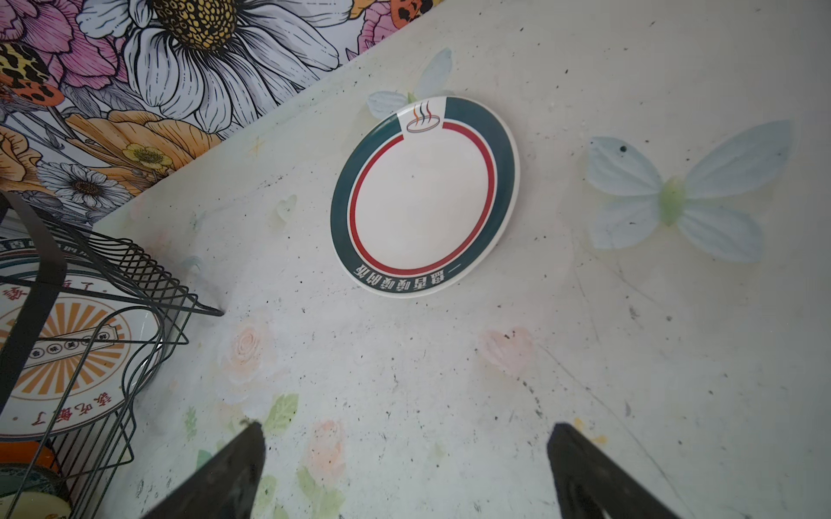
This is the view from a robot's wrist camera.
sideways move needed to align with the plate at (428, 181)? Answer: right 2.3 centimeters
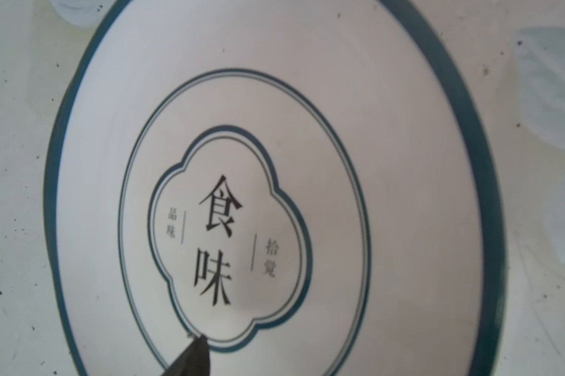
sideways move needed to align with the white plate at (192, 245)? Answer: left 4.9 centimeters
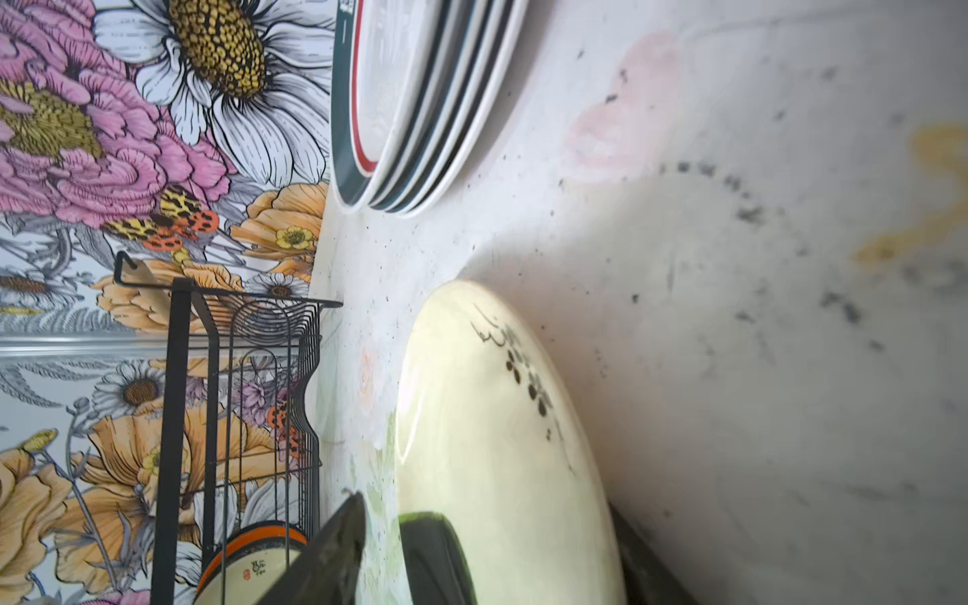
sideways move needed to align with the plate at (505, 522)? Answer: right 1.2 centimeters
